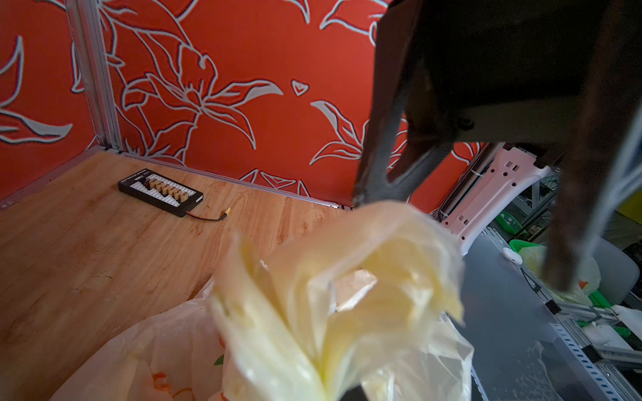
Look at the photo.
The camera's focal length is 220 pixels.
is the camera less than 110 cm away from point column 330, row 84 yes
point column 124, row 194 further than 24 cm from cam yes
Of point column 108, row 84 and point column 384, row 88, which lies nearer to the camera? point column 384, row 88
